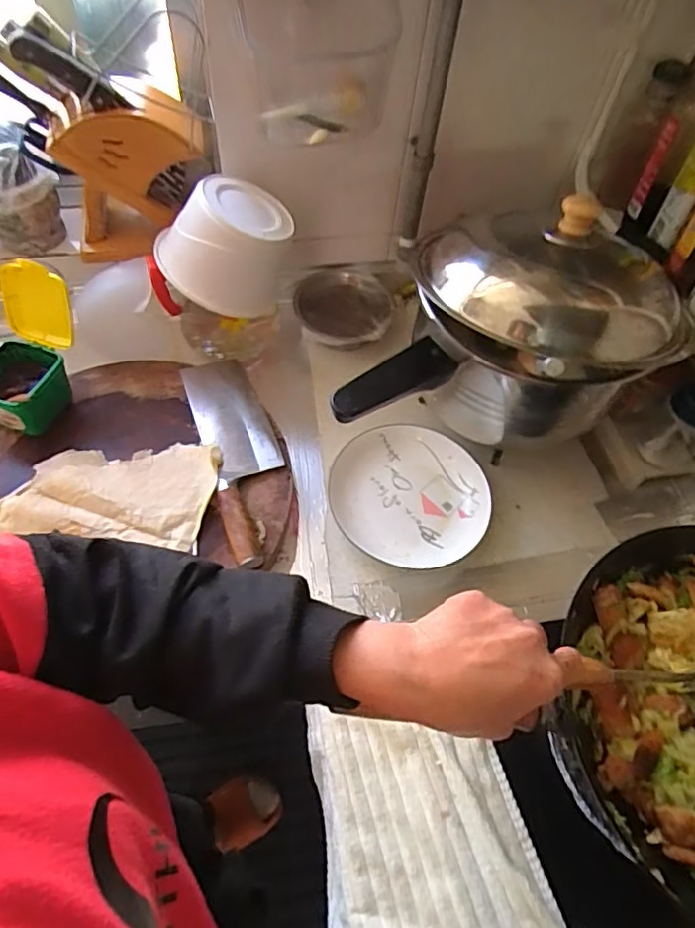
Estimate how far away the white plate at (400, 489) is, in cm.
72.2
